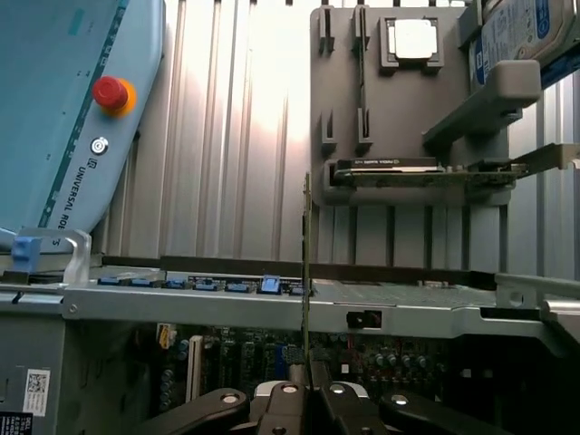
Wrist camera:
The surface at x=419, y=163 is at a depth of 29.8 cm.
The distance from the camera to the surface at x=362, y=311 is 20.3 cm.
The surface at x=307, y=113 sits 38.3 cm from the camera.
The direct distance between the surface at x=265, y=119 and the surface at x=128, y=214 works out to 17.7 cm.
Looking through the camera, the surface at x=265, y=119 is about 38.3 cm away.
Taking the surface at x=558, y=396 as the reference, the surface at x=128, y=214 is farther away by 11.0 cm.
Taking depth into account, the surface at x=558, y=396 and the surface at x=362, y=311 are 18.9 cm apart.
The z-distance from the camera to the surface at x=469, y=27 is 36.0 cm.
